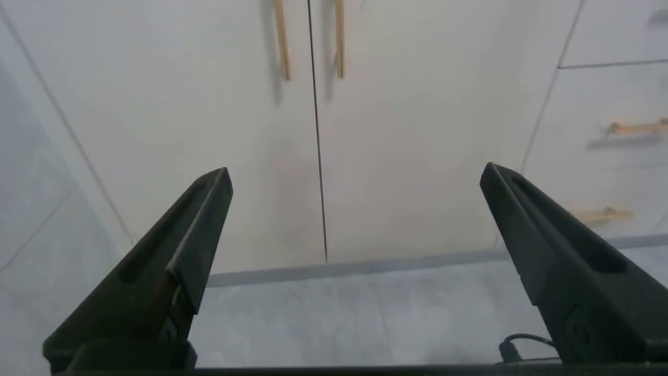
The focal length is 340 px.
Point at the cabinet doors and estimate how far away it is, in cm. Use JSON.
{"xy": [419, 124], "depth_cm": 61.2}
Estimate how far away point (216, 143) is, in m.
0.589
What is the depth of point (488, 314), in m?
0.841
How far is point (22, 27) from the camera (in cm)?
44.2
